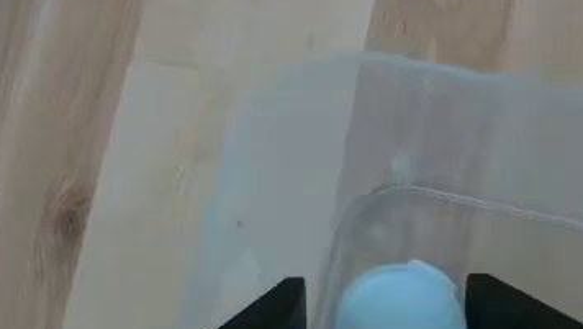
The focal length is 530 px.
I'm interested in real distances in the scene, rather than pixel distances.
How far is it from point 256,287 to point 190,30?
9.8 centimetres

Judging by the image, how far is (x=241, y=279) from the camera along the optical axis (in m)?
0.18

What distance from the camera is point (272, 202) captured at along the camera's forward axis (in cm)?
18.3

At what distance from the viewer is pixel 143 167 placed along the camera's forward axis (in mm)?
198

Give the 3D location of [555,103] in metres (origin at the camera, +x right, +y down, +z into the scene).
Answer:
(0.084, -0.019, 0.165)

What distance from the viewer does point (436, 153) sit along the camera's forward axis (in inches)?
6.75

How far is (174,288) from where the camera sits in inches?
7.30

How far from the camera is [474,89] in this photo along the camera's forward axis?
0.566 ft

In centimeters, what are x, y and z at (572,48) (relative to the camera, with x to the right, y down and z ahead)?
(9.1, -3.8, 16.7)

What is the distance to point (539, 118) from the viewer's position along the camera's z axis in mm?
165

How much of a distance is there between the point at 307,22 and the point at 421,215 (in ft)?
0.26

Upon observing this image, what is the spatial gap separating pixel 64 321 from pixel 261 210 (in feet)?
0.27

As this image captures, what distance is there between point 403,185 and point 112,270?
0.11 meters

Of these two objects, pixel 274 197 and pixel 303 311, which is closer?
pixel 303 311

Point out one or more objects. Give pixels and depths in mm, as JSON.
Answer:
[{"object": "bin", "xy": [575, 218], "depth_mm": 156}]

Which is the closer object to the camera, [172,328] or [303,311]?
[303,311]

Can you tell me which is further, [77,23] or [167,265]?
[77,23]

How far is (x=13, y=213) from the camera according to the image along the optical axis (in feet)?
0.69
